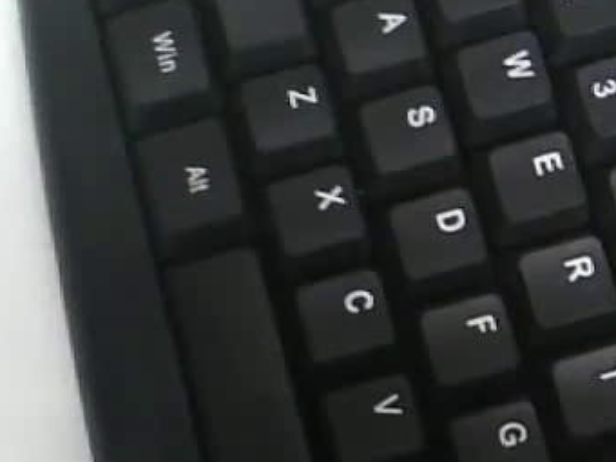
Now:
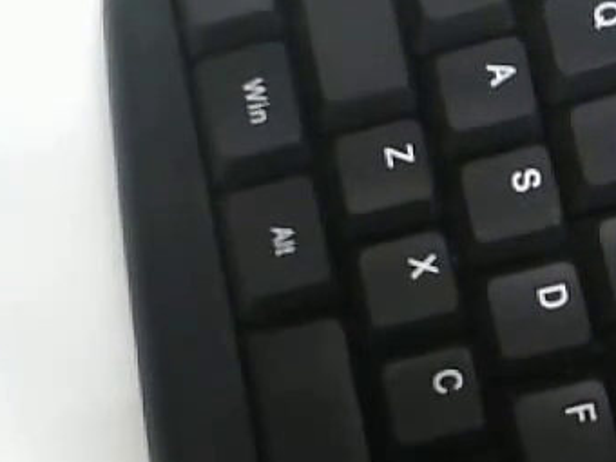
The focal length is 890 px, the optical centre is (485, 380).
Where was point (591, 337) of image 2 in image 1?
[487, 256]
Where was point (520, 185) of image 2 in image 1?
[416, 121]
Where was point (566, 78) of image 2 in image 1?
[452, 24]
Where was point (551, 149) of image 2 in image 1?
[442, 88]
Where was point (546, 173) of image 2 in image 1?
[439, 109]
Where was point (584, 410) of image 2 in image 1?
[484, 322]
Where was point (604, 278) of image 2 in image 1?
[496, 203]
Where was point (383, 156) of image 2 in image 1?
[287, 98]
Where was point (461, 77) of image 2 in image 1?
[355, 25]
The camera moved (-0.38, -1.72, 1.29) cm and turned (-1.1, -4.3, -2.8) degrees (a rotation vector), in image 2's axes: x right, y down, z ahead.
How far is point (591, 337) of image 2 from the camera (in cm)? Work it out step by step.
In image 1: (487, 256)
Lens distortion: small
Without the rotation = (487, 256) rotated by (1.1, 4.3, 2.8) degrees = (561, 240)
Disparity in y = 240 - 337 = -97 px
Pixels from centre = 240 - 380 = -140 px
Depth = (focal length * move down - pixels from centre * move ahead) / disparity = (890 * (-1.72) - (-140) * 1.29) / (-97) = (-1530.8 - (-180.6)) / (-97) = -1350.2 / (-97) = 13.9 cm
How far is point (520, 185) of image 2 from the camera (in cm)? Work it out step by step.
In image 1: (416, 121)
Lens distortion: small
Without the rotation = (416, 121) rotated by (1.1, 4.3, 2.8) degrees = (496, 102)
Disparity in y = 102 - 185 = -83 px
Pixels from centre = 102 - 380 = -278 px
Depth = (focal length * move down - pixels from centre * move ahead) / disparity = (890 * (-1.72) - (-278) * 1.29) / (-83) = (-1530.8 - (-358.62)) / (-83) = -1172.18 / (-83) = 14.1 cm
